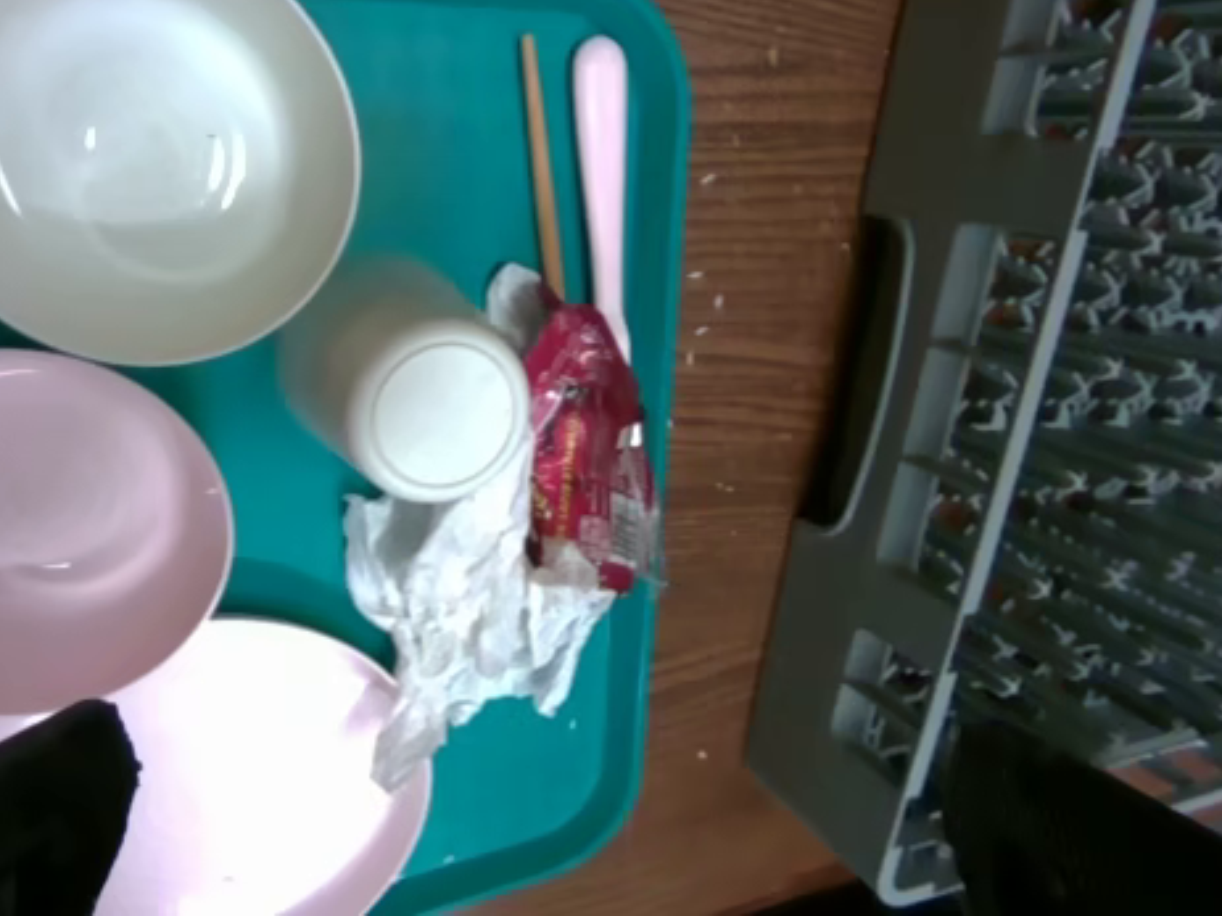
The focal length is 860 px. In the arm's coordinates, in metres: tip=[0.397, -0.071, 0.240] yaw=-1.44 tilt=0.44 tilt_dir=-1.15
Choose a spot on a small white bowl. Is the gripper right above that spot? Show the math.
Small white bowl: pixel (120, 120)
Spot straight below the gripper: (259, 327)
Gap right in the image ≈ -0.036 m
Gap up in the image ≈ 0.069 m
Image right, in the arm's axes = (cos(yaw), sin(yaw)) = (cos(-1.44), sin(-1.44)) = (0.130, -0.991)
Image up, in the arm's axes = (-sin(yaw), cos(yaw)) = (0.991, 0.130)
Move = gap right · image right + gap up · image up = -0.036 · (0.130, -0.991) + 0.069 · (0.991, 0.130) = (0.064, 0.045) m
New position = tip + move = (0.397, -0.071) + (0.064, 0.045) = (0.461, -0.026) m
Length of the move = √(0.064² + 0.045²) = 0.078 m
Lined up (within 0.02 m)? 0.078 ≥ 0.02, so no
